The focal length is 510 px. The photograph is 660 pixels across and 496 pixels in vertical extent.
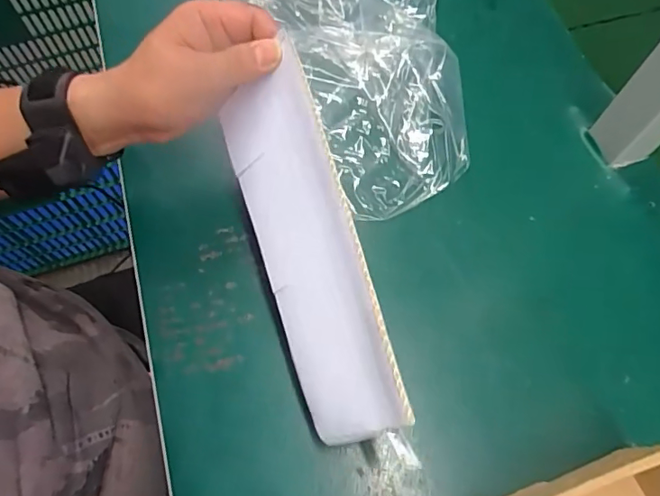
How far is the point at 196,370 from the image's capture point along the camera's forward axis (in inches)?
14.79

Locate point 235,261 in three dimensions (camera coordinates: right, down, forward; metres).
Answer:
(-0.077, 0.011, 0.412)

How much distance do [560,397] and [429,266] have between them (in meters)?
0.133

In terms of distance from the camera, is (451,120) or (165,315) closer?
(165,315)

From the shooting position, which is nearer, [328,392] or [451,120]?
[328,392]

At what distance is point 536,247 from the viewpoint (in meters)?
0.417

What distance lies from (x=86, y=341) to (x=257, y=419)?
0.138m

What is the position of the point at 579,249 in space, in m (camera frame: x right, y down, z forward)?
(0.200, 0.001, 0.415)

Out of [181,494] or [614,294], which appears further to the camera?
[614,294]

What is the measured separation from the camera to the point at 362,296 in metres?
0.280

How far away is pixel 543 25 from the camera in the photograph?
502mm

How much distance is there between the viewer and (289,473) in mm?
351

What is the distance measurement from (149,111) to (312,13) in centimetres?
26.3

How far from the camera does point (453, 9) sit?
516mm

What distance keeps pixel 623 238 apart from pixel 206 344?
342mm

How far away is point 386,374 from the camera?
0.876ft

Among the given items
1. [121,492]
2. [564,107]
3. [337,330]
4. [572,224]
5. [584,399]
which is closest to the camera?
[337,330]

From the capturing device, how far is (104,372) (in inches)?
14.07

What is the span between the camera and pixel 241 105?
1.145ft

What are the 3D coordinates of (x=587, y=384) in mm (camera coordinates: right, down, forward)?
(186, 99, 373)

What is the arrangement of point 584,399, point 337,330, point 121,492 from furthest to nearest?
point 584,399, point 121,492, point 337,330

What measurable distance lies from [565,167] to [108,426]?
0.414 m

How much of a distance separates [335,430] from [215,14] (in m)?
0.265
